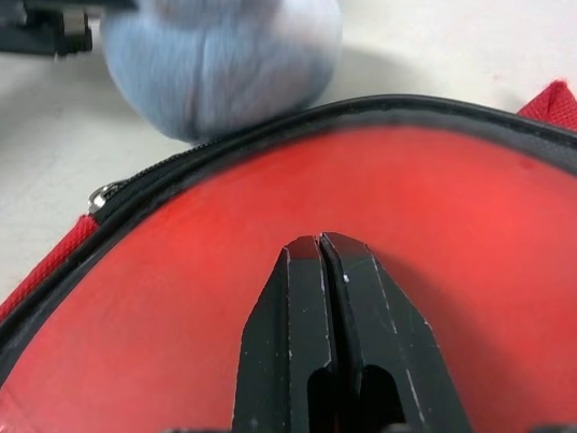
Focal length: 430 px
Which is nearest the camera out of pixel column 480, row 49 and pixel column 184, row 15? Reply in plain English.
It looks like pixel column 184, row 15 is nearer.
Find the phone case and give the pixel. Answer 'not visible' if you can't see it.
not visible
